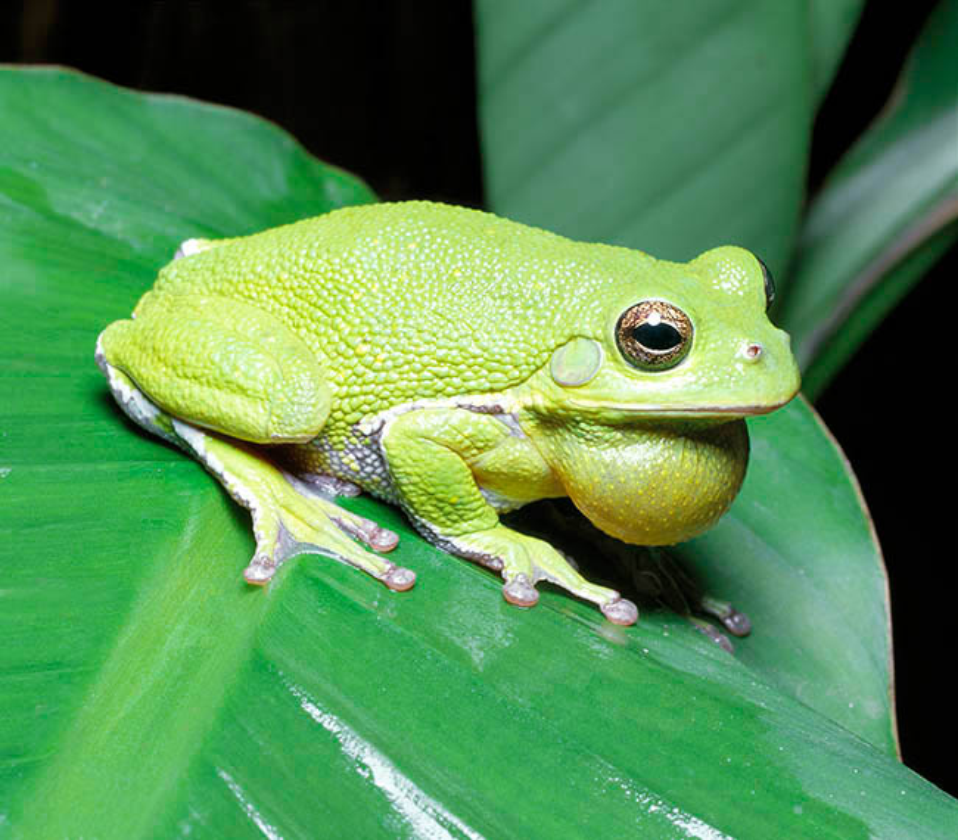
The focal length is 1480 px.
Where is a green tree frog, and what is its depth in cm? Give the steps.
Pixel: (456, 385)
Endpoints: (102, 367), (792, 397)
Size in the image = √((792 − 102)² + (397 − 367)²) = 691 px
Physical size ≈ 6.0 cm
Distance = focal length × physical size / size in the image = 1480 × 6.0 / 691 = 12.9 cm
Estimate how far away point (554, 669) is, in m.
0.112
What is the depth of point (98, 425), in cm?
12.6
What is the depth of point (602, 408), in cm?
12.5
